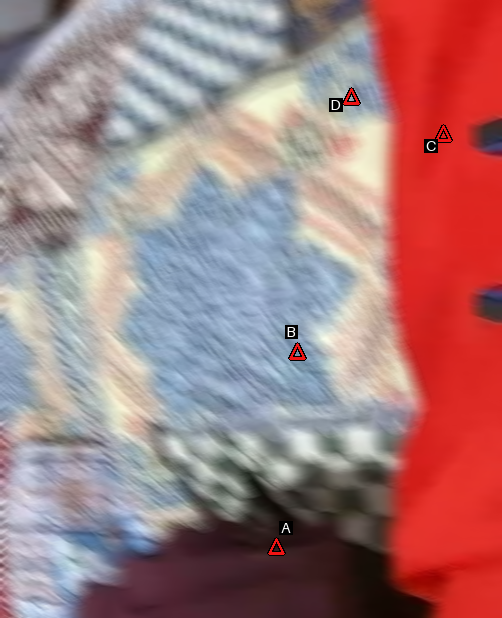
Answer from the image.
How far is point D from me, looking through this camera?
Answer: 21.0 cm
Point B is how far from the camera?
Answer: 23.0 cm
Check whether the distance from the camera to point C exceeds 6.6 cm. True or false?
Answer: true
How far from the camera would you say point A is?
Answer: 15.3 cm
